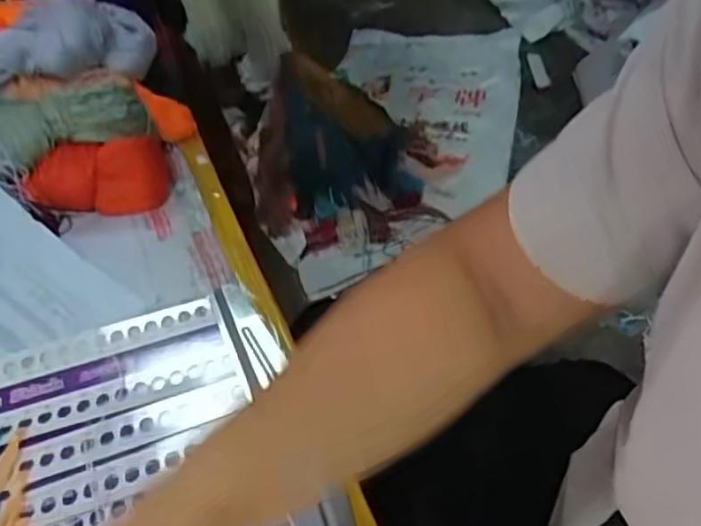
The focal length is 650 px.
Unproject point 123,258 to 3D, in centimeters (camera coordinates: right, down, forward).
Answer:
(-19.9, -0.4, 58.1)

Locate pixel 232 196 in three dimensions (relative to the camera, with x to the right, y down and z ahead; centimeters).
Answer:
(-18.9, -10.7, 105.1)

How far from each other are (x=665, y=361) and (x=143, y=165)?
499 millimetres

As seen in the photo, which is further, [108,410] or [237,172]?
[237,172]

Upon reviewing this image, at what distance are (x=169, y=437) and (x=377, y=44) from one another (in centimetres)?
154.8

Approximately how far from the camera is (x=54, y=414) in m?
0.48

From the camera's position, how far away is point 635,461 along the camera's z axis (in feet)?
1.01

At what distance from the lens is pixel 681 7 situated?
259mm

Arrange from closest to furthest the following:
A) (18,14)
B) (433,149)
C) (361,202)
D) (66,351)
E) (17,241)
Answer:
(66,351) < (17,241) < (18,14) < (361,202) < (433,149)

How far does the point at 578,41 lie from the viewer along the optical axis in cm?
174.1

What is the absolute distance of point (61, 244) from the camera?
23.38 inches

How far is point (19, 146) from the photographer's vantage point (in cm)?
61.1

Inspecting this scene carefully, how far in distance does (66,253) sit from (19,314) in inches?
2.59

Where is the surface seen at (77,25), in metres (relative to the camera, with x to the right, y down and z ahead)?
(-0.260, -0.227, 0.632)

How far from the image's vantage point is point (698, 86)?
0.24 m

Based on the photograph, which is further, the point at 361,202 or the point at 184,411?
the point at 361,202

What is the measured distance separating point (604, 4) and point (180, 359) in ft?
5.63

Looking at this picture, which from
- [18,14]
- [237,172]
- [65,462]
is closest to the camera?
[65,462]

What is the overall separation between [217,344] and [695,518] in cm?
35.0

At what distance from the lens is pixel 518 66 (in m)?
1.67

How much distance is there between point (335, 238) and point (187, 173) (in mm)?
774

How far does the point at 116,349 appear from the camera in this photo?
0.52 metres
